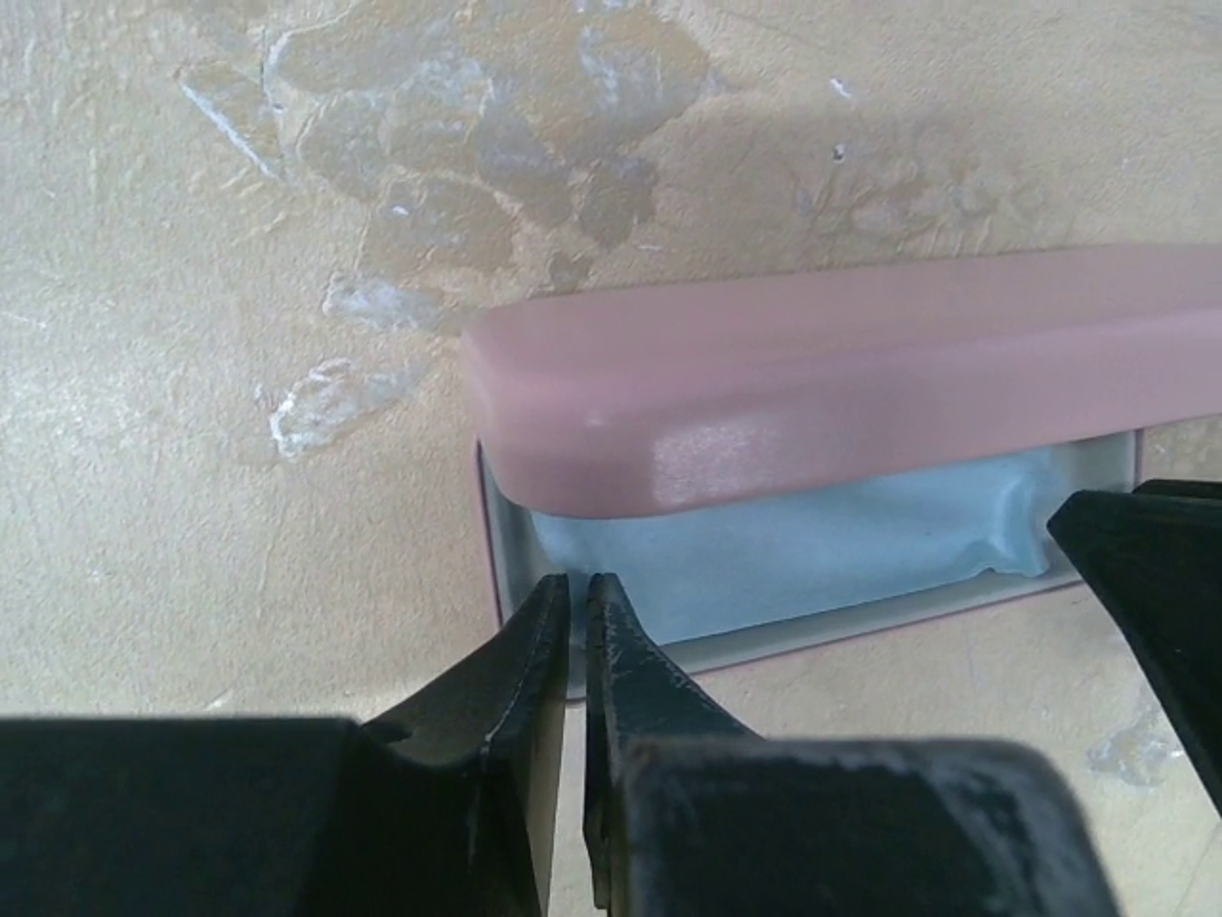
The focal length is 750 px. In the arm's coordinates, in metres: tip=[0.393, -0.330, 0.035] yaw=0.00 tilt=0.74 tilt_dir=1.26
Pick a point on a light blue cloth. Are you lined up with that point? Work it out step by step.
Light blue cloth: at (821, 554)
Spot straight below the gripper: (563, 569)
Error right in the image ≈ 0.061 m
Error up in the image ≈ 0.000 m
Image right, in the arm's axes = (cos(yaw), sin(yaw)) = (cos(0.00), sin(0.00)) = (1.000, 0.000)
Image up, in the arm's axes = (-sin(yaw), cos(yaw)) = (0.000, 1.000)
Move = error right × image right + error up × image up = 0.061 × (1.000, 0.000) + 0.000 × (0.000, 1.000) = (0.061, 0.000) m
Goal = tip + move = (0.393, -0.330) + (0.061, 0.000) = (0.454, -0.330) m
Distance to move = √(0.061² + 0.000²) = 0.061 m
Lined up (within 0.02 m)? 0.061 ≥ 0.02, so no
